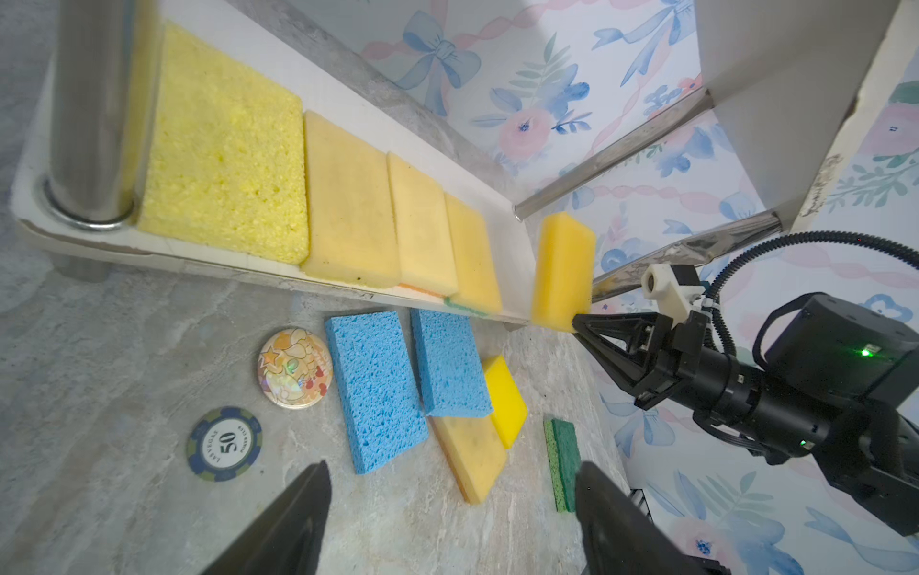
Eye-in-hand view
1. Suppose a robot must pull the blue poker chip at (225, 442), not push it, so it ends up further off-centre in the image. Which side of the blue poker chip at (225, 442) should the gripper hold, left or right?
left
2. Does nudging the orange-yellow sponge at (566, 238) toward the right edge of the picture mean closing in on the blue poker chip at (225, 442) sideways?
no
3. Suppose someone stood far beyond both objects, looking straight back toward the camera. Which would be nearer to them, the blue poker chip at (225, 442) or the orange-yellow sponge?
the orange-yellow sponge
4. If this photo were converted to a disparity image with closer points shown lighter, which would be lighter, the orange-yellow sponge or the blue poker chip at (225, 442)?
the blue poker chip
